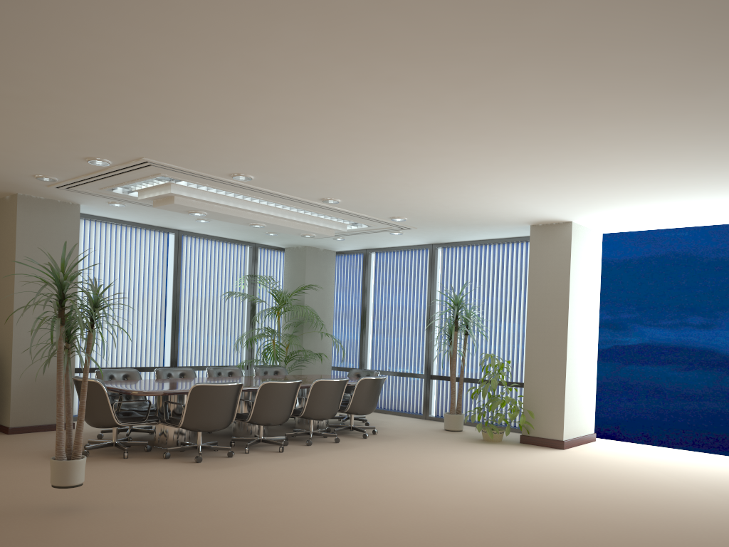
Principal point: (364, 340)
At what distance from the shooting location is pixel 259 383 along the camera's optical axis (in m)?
8.08

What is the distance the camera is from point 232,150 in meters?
5.65

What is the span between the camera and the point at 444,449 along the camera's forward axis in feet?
26.3

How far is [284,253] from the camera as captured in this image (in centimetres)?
1227

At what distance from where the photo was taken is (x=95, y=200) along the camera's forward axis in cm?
817

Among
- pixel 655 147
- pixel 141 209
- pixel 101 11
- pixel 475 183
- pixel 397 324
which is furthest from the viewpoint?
pixel 397 324

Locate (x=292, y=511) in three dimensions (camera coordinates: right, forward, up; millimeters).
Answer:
(-576, 5004, -1366)

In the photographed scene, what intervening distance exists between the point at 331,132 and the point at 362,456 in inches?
152

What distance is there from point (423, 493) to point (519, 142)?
3.16 m

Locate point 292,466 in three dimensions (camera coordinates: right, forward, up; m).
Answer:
(-0.76, 6.70, -1.34)

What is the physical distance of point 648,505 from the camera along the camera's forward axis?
5.63 metres

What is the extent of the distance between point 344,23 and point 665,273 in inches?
1282

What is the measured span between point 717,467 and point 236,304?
7955mm

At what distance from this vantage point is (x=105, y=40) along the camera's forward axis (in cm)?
356

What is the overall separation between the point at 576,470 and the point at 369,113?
4.61m

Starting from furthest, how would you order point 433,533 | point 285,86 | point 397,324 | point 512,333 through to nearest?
point 397,324, point 512,333, point 433,533, point 285,86

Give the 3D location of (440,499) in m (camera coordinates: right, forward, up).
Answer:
(0.67, 5.55, -1.41)

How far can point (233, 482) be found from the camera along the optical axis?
588cm

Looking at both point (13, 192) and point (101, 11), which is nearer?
point (101, 11)

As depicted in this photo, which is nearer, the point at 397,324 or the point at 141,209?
the point at 141,209

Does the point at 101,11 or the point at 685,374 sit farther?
the point at 685,374

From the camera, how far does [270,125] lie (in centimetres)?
493

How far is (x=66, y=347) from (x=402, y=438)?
5.04 m
